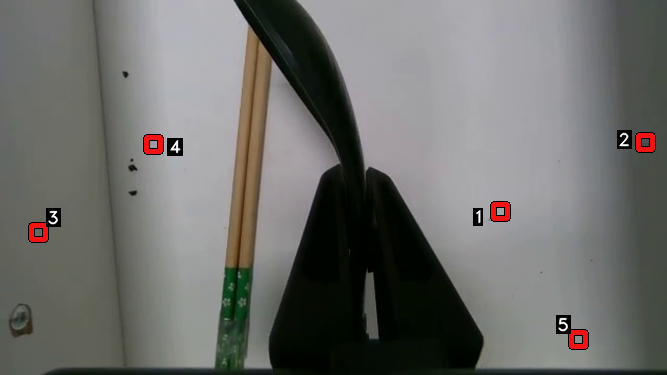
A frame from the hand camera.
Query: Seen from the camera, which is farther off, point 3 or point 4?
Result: point 4
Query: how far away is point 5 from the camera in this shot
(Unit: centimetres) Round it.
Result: 19
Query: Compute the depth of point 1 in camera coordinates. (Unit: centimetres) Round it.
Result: 19
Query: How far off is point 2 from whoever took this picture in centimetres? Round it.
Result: 19
